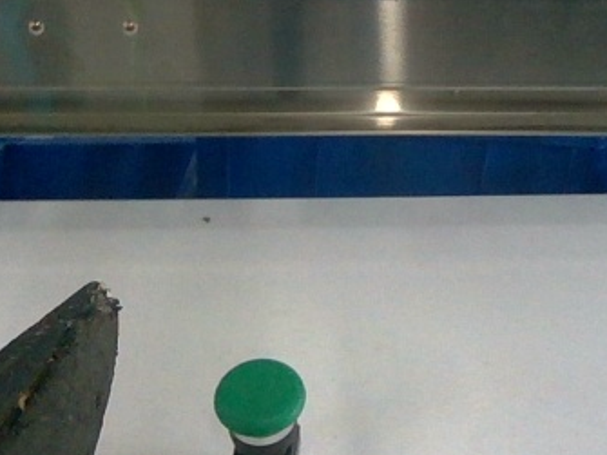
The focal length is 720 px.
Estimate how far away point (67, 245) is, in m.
0.492
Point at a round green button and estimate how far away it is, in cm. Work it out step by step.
Location: (258, 401)
Opposite edges: (216, 412), (302, 384)
Apparent size = √((302 − 216)² + (412 − 384)²) = 90 px
Actual size ≈ 3.7 cm
Distance = focal length × actual size ÷ apparent size = 720 × 3.7 ÷ 90 = 29.6 cm
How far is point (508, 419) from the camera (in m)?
0.380
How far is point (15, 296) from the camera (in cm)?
45.0
